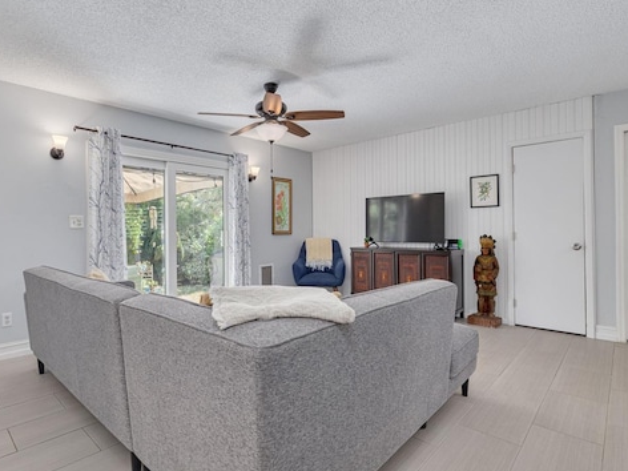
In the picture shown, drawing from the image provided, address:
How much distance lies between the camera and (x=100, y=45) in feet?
7.74

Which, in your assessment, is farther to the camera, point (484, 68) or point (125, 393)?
point (484, 68)

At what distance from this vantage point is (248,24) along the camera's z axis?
2220 millimetres

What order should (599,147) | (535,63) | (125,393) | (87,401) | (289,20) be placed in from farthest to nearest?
(599,147), (535,63), (289,20), (87,401), (125,393)

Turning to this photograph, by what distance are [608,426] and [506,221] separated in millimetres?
2581

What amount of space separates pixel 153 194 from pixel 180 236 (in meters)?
0.59

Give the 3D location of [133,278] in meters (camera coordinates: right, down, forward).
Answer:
(-2.04, 0.48, 3.76)

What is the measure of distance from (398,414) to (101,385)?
1347 millimetres

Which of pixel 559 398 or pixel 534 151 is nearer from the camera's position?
pixel 559 398

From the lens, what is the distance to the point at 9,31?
213 centimetres

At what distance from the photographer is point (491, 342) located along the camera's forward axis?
3.59 meters

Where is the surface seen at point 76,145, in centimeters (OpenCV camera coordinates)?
(-239, -90, 328)

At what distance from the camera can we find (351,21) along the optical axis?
7.41 ft

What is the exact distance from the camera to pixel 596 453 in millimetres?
1855

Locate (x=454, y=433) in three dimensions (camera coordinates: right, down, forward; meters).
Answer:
(0.73, 1.05, 1.96)

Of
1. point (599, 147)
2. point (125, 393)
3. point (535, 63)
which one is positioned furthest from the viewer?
point (599, 147)

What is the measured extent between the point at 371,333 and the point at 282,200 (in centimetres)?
430

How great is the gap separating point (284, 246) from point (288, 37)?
3.44m

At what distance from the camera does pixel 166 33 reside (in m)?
2.27

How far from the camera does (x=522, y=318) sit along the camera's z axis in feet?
13.9

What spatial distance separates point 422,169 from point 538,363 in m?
2.69

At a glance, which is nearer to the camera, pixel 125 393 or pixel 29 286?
pixel 125 393

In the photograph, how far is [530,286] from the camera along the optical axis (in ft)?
13.8
